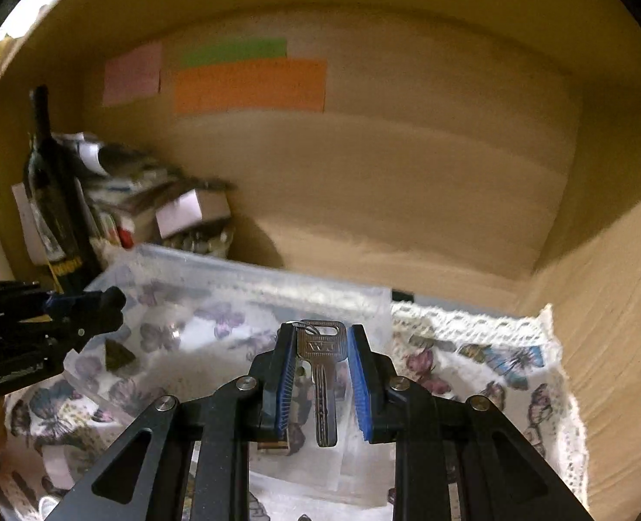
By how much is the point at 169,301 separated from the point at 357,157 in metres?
0.27

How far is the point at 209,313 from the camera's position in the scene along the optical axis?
10.46 inches

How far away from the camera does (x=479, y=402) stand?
6.1cm

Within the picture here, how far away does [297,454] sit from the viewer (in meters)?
0.16

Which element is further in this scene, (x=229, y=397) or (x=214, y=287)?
(x=214, y=287)

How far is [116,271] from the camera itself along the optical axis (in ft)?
0.67

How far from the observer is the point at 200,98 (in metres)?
0.27

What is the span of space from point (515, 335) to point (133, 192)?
47.2 cm

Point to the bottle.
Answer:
(54, 206)

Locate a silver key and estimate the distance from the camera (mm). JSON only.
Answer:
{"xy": [322, 371], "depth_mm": 109}

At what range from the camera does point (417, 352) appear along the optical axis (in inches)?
9.58

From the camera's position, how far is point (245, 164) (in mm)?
310

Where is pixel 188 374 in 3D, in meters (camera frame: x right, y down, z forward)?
(-0.118, 0.101, 0.201)

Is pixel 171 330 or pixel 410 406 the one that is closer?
pixel 410 406

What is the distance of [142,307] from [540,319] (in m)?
0.47

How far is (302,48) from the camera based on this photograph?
22.2cm

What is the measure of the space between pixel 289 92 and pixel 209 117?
11.0 centimetres

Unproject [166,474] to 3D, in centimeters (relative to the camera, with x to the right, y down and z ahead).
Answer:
(-3.6, 5.0, 3.9)

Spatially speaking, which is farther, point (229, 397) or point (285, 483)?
point (285, 483)
